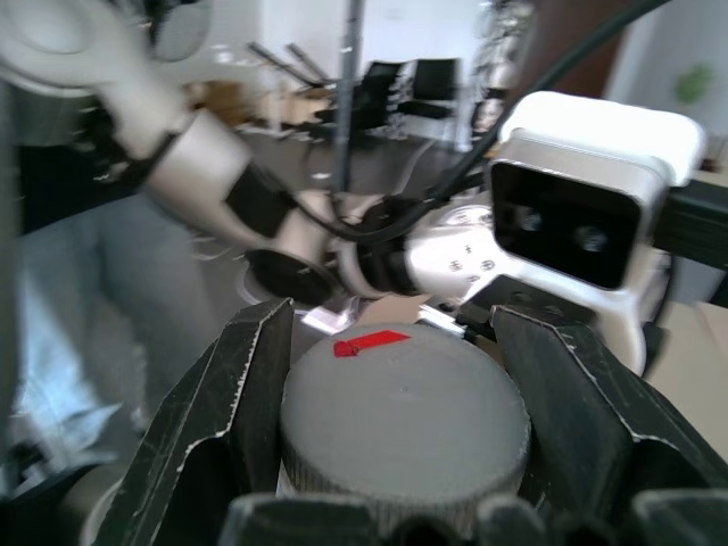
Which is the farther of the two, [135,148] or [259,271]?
[259,271]

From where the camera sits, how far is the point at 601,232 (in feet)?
0.375

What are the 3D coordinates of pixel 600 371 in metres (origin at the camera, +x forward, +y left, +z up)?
(0.068, -0.036, -0.015)

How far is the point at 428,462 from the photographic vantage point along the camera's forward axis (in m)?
0.071

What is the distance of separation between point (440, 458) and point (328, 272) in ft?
0.755

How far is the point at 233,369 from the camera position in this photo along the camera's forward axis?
69 mm

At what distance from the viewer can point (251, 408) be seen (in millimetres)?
67

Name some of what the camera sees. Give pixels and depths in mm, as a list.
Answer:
- grey lid (404, 422): 79 mm

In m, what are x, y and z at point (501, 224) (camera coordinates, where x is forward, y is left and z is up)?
(0.135, -0.042, 0.015)

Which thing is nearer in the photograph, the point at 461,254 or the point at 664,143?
the point at 664,143

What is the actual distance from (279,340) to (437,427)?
3.4 centimetres

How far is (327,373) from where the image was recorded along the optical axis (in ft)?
0.289

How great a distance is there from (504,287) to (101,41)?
0.757 feet

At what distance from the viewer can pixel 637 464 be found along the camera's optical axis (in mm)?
61

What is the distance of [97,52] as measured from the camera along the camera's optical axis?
8.80 inches

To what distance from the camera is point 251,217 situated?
280 millimetres

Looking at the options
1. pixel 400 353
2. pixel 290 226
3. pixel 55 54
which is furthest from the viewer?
pixel 290 226

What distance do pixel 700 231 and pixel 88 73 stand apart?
263 millimetres
